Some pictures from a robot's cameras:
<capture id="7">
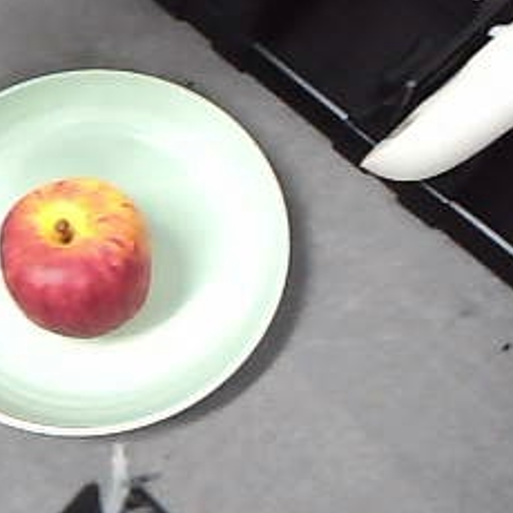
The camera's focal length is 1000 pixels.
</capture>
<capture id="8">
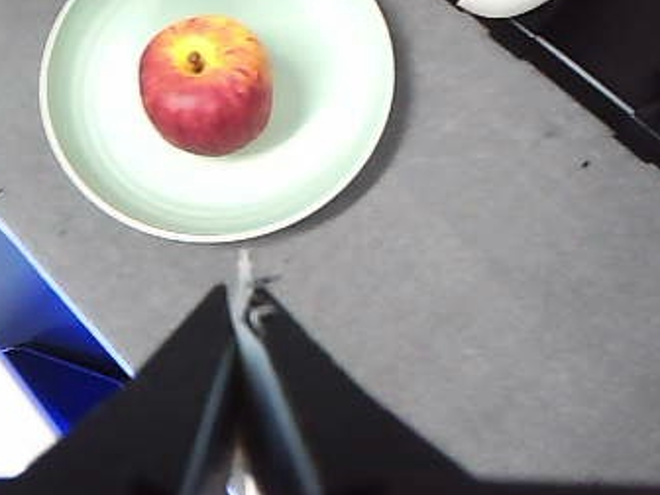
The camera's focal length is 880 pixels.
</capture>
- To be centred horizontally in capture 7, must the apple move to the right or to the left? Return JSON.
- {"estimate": "right"}
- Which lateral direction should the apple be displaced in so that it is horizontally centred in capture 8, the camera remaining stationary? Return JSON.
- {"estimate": "right"}
